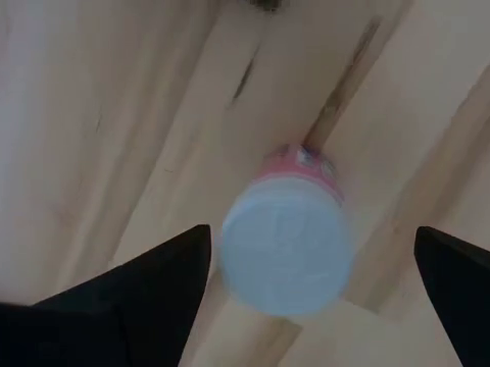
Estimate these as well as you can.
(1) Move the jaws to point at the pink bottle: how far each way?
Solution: 10mm left, then 12mm up.
